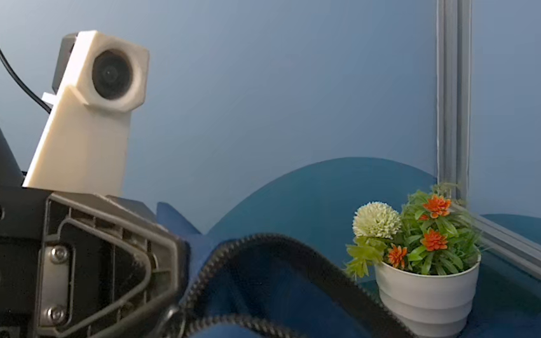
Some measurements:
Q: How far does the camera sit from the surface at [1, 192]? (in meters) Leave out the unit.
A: 0.143
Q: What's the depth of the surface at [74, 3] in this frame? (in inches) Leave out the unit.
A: 24.0
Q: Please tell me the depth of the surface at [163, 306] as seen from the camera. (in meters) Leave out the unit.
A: 0.124
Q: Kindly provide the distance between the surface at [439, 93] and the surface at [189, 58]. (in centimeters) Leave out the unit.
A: 43.6
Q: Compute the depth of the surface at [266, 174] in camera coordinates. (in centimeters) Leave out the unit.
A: 79.4
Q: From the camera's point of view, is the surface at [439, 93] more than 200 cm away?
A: no
